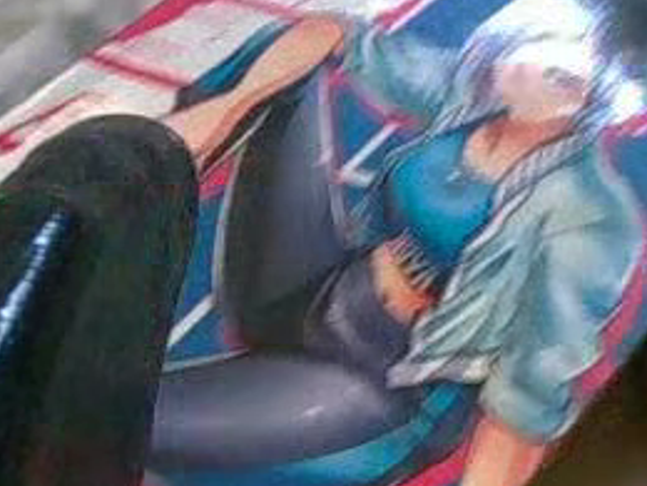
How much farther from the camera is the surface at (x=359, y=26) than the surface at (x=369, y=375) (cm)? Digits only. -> 4.8
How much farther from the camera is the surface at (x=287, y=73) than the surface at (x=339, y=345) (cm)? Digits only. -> 3.8
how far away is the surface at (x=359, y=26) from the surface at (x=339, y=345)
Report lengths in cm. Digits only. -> 8.5
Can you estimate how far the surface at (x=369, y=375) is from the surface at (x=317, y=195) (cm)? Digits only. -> 4.3
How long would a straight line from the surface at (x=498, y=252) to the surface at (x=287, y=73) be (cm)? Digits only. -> 6.8
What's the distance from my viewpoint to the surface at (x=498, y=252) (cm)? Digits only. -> 20.4
